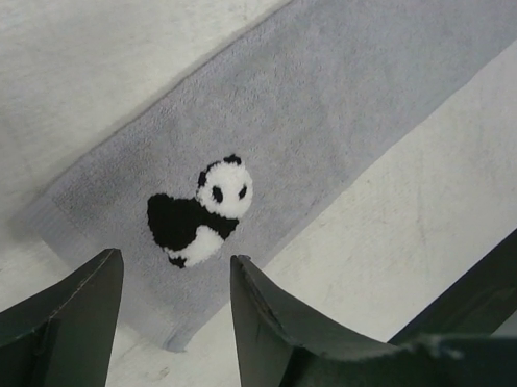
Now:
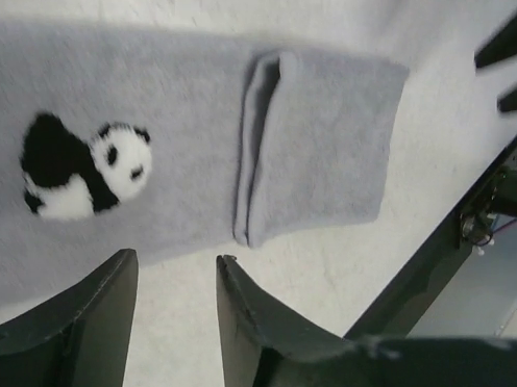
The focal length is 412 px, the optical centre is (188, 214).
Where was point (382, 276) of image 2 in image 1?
[472, 249]
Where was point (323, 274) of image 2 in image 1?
[416, 220]
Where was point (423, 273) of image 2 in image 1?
[514, 264]
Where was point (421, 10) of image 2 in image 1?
out of view
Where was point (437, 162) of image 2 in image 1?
out of view
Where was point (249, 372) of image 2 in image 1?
on the gripper
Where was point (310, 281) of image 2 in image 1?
[402, 223]
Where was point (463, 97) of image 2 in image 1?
out of view
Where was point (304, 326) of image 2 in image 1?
on the gripper
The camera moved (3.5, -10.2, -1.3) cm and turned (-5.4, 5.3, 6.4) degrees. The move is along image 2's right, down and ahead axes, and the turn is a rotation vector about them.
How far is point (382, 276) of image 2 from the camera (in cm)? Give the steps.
In image 1: (472, 249)
Lens distortion: small
Corrected for the turn = (472, 249) rotated by (5.4, -5.3, -6.4) degrees = (419, 181)
Shift in y = 181 - 276 = -95 px
Pixels from centre = 181 - 214 = -33 px
Depth = (focal length * move down - pixels from centre * move ahead) / shift = (412 * (-10.2) - (-33) * (-1.3)) / (-95) = (-4202.4 - 42.9) / (-95) = -4245.3 / (-95) = 44.7 cm
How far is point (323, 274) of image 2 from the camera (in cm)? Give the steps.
In image 1: (416, 220)
Lens distortion: small
Corrected for the turn = (416, 220) rotated by (5.4, -5.3, -6.4) degrees = (367, 159)
Shift in y = 159 - 274 = -115 px
Pixels from centre = 159 - 214 = -55 px
Depth = (focal length * move down - pixels from centre * move ahead) / shift = (412 * (-10.2) - (-55) * (-1.3)) / (-115) = (-4202.4 - 71.5) / (-115) = -4273.9 / (-115) = 37.2 cm
